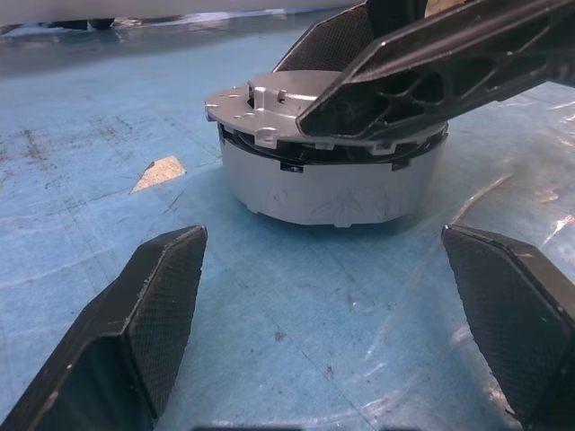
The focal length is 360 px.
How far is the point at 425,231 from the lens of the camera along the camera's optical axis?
141 millimetres

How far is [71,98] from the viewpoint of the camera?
0.29 meters

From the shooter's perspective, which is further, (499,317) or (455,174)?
(455,174)

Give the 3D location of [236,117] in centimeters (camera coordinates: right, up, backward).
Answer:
(-1.8, 3.4, -12.0)

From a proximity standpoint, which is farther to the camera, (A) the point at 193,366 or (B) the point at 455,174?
(B) the point at 455,174

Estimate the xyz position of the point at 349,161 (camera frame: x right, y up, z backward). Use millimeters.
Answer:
(19, 18, -114)

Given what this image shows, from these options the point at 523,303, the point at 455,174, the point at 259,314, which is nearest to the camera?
the point at 523,303

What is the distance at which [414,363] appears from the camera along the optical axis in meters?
0.10

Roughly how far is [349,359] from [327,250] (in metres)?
0.04

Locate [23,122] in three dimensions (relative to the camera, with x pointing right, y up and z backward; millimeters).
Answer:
(-186, 66, -245)

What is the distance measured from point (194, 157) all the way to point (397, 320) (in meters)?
0.14

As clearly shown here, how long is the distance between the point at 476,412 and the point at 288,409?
1.79 inches

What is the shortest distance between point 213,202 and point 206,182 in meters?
0.02

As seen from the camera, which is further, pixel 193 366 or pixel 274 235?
pixel 274 235

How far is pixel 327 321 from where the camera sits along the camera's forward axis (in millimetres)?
108

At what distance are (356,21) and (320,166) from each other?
0.07 metres

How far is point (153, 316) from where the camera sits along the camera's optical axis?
67 mm

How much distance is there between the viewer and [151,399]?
6.5 cm

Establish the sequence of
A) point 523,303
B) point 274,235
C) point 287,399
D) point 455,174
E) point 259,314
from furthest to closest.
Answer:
point 455,174
point 274,235
point 259,314
point 287,399
point 523,303

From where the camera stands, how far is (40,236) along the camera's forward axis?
0.14m

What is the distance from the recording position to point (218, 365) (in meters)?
0.10

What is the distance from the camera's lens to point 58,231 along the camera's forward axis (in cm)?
14.5
